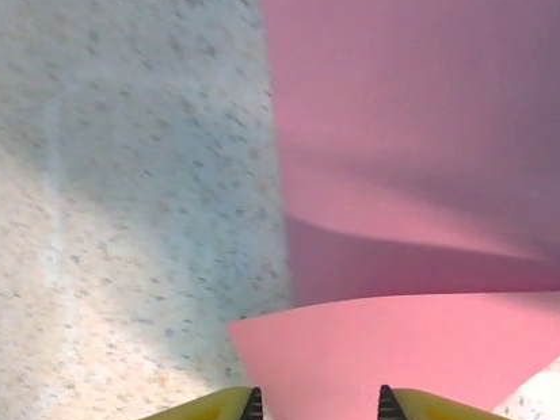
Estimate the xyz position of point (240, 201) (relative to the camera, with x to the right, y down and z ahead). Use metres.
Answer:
(-0.013, -0.003, 0.179)

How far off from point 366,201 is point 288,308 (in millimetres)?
48

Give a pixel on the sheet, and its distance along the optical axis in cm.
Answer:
[463, 90], 12.2 cm

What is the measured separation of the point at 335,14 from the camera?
14.3 cm

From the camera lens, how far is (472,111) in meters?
0.121

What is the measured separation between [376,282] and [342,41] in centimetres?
6.7

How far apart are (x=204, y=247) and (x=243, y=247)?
2.1 cm

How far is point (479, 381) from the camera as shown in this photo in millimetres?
129

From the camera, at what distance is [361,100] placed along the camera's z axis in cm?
14.1

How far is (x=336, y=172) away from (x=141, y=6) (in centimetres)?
10.5

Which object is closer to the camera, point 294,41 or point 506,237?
point 506,237

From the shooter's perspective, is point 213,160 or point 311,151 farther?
point 213,160

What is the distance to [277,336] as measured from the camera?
0.577ft

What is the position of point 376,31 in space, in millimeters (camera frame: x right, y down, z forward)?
(25, -46, 136)

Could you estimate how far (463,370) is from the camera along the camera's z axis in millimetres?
132

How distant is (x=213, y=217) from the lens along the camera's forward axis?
0.620ft

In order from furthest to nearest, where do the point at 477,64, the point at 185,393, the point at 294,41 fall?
1. the point at 185,393
2. the point at 294,41
3. the point at 477,64

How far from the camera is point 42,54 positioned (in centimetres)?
25.4
